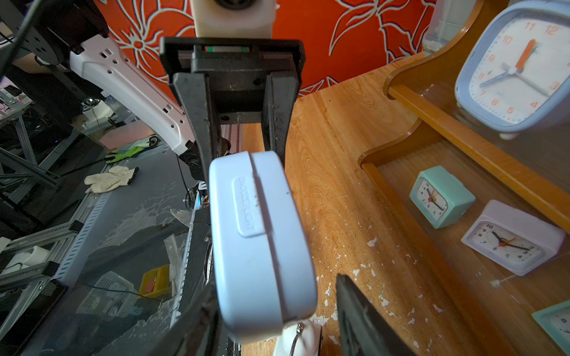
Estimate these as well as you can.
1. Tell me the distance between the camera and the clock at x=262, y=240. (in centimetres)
7.4 cm
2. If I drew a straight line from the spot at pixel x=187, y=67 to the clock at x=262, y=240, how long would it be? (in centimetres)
13.4 cm
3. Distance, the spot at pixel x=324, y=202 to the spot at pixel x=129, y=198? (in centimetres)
57.8 cm
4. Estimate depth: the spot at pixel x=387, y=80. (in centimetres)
28.9 cm
